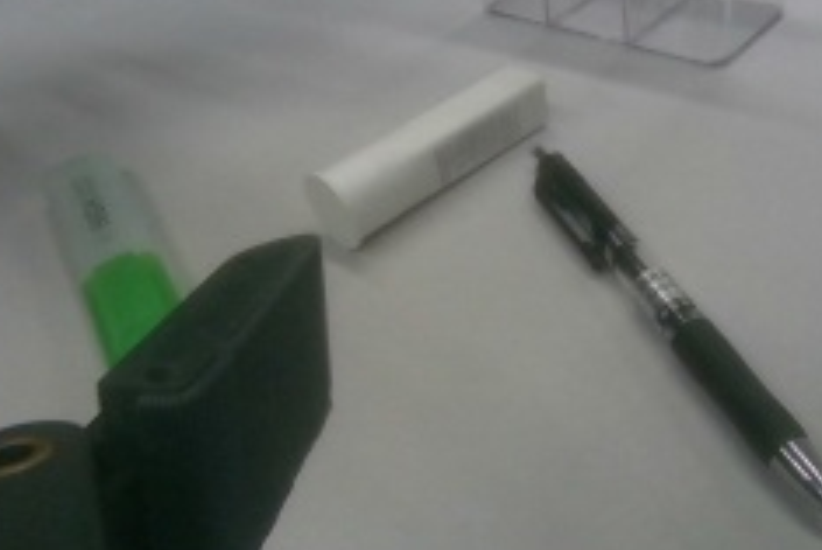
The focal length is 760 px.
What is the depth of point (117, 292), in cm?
21.7
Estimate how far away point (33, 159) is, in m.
0.31
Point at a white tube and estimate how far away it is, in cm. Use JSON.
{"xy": [480, 120], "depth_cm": 25.5}
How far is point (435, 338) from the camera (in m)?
0.21
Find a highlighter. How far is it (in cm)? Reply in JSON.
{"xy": [106, 225], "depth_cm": 24.4}
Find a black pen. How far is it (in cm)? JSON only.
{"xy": [764, 425], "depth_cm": 16.2}
